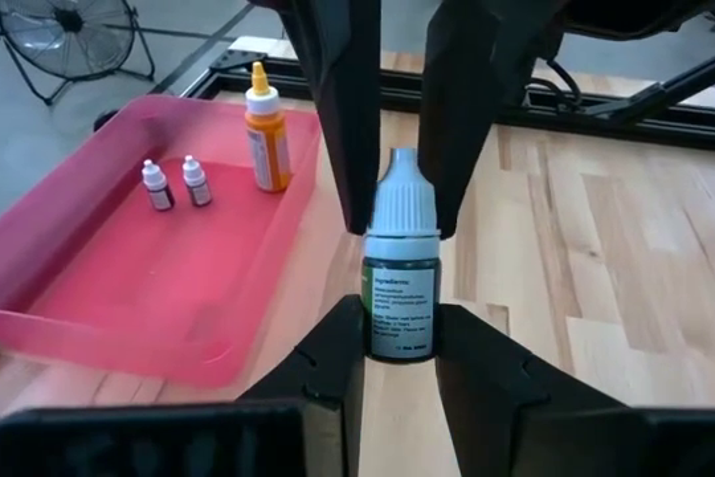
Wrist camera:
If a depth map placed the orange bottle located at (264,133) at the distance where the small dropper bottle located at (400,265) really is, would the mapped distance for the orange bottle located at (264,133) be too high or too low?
too low
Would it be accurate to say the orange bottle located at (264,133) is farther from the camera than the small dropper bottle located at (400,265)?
yes
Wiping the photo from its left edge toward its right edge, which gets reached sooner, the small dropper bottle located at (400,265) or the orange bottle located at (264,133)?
the orange bottle
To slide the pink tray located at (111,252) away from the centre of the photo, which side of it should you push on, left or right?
right
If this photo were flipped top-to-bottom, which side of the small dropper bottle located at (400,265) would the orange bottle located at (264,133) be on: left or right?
left
